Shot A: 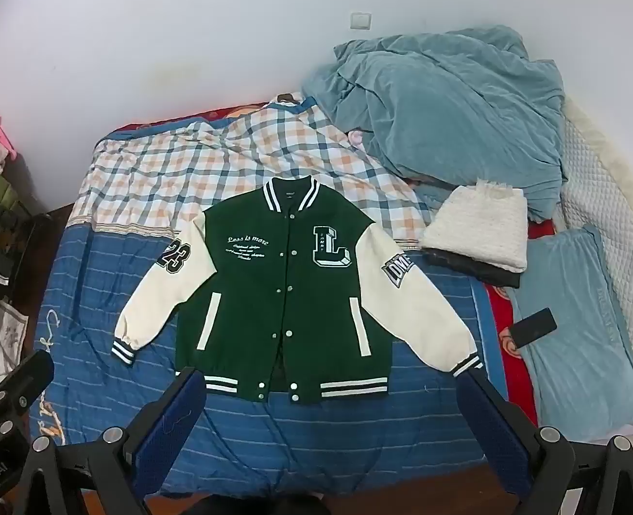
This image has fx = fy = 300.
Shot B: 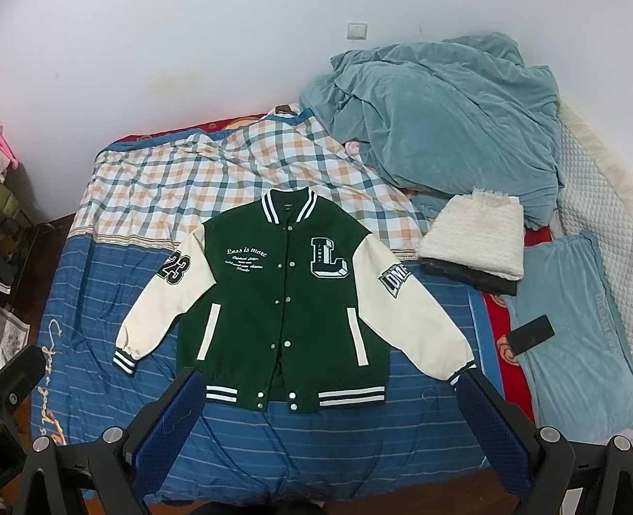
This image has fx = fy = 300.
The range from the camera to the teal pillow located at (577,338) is 601 mm.
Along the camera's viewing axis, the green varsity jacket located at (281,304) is 769 mm out.
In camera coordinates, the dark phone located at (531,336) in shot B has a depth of 673 mm.
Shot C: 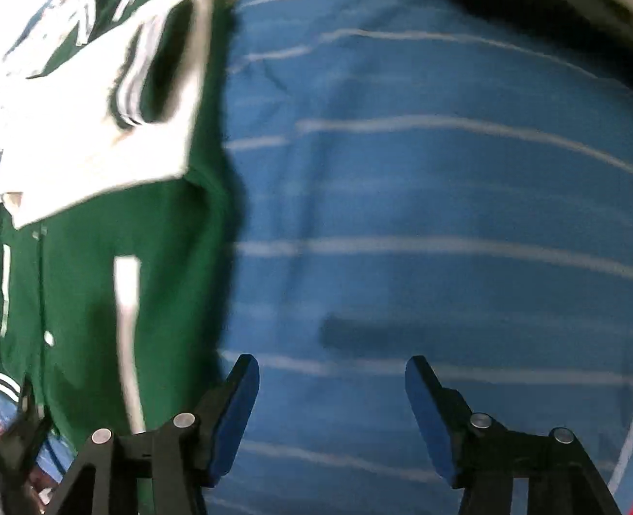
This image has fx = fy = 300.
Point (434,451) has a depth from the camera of 69 mm.
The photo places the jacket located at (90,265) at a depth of 177 mm.
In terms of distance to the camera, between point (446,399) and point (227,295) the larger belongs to point (227,295).
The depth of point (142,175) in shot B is 1089 mm.
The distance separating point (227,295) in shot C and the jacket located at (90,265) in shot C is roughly 122 mm.
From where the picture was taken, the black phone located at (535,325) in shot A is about 675 mm away.
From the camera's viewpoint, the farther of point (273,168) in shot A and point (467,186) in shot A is point (273,168) in shot A.
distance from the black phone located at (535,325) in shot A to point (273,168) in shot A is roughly 987 mm
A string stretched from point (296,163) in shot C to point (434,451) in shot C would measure 142 mm.
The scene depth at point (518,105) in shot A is 733 mm.
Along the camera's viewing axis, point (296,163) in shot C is 153 mm out.
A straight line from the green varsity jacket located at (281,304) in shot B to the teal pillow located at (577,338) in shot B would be 879 mm long.
